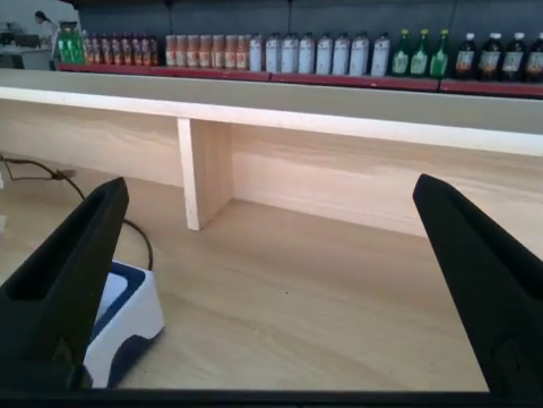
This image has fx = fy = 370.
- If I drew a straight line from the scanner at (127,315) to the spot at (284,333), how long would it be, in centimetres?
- Approx. 13.6 cm.
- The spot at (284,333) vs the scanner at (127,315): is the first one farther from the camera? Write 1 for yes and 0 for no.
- 1
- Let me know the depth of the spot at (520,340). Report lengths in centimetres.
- Approx. 7.7 cm.
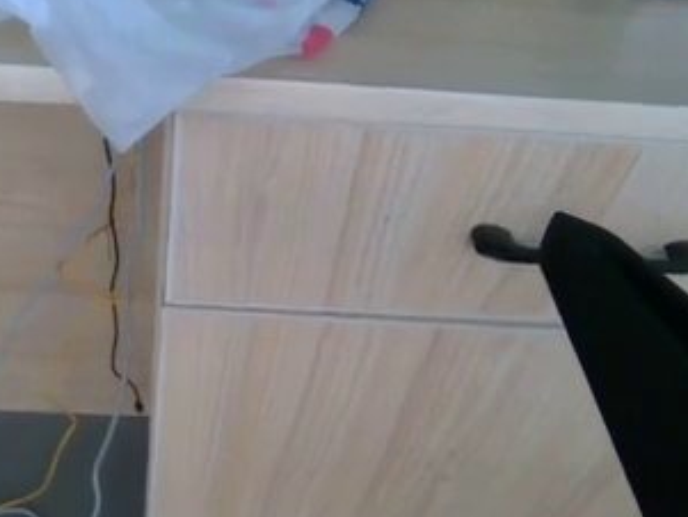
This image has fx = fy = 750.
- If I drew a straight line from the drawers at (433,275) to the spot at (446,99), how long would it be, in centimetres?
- Approx. 11.2 cm.
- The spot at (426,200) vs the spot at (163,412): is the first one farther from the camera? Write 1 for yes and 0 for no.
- 0
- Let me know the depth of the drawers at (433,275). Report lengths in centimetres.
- Approx. 42.6 cm.
